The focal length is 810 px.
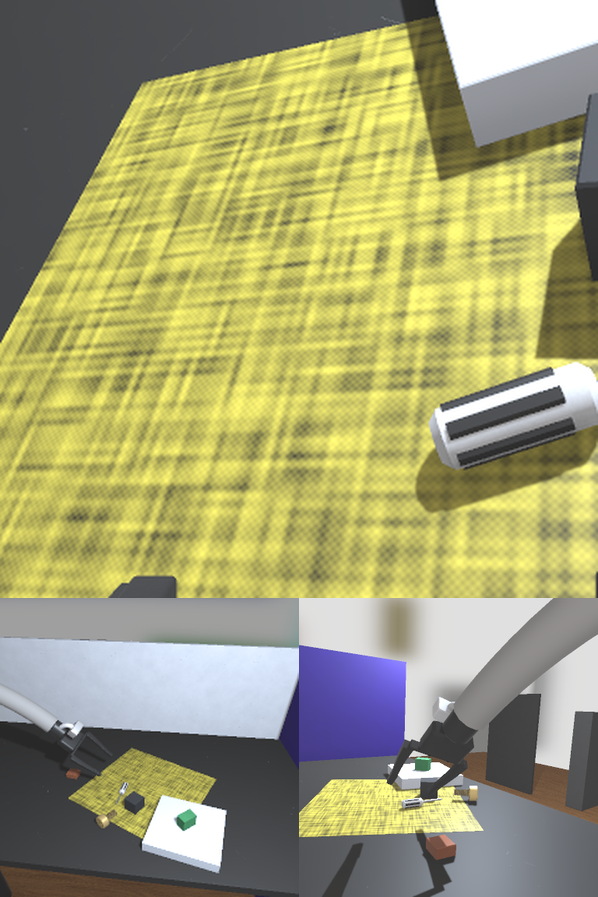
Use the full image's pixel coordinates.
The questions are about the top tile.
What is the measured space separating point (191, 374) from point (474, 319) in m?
0.108

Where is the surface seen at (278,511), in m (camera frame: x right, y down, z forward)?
(-0.006, 0.066, 0.253)

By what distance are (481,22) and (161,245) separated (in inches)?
6.65

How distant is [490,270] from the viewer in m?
0.284

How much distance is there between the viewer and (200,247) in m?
0.358

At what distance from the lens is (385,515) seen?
23.7cm

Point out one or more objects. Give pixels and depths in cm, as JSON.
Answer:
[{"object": "screwdriver", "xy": [553, 404], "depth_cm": 21.9}]

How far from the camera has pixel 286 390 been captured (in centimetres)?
28.4

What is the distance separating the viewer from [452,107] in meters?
0.355

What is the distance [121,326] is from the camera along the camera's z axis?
1.124 ft

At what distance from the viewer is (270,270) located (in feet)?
1.082

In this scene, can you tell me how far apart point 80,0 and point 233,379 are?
0.430 m

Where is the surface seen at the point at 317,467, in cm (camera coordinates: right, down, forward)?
(0.6, 5.4, 25.8)

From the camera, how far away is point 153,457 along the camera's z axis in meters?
0.288
